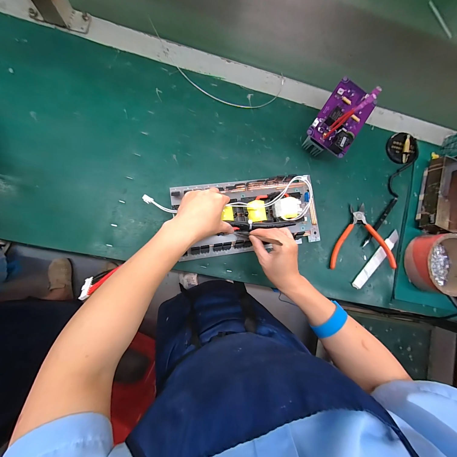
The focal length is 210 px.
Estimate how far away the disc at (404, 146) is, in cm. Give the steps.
Edge pixels: (385, 148), (418, 148)
Physical span across the line of sight ≈ 7.4 cm
Span in the image = 418 − 385 = 33 px
Depth = focal length × physical span ÷ span in the image = 210 × 7.4 ÷ 33 = 47.1 cm
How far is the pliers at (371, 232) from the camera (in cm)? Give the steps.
Edge pixels: (329, 264), (396, 264)
Physical span across the line of sight ≈ 14.0 cm
Span in the image = 396 − 329 = 67 px
Depth = focal length × physical span ÷ span in the image = 210 × 14.0 ÷ 67 = 43.9 cm
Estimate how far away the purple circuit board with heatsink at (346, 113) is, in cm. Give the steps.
Edge pixels: (358, 86), (314, 156)
Physical span across the line of sight ≈ 16.5 cm
Span in the image = √((358 − 314)² + (156 − 86)²) = 83 px
Depth = focal length × physical span ÷ span in the image = 210 × 16.5 ÷ 83 = 41.7 cm
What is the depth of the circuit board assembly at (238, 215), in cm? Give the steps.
Edge pixels: (171, 208), (311, 187)
Physical span across the line of sight ≈ 26.4 cm
Span in the image = √((311 − 171)² + (208 − 187)²) = 142 px
Depth = focal length × physical span ÷ span in the image = 210 × 26.4 ÷ 142 = 39.0 cm
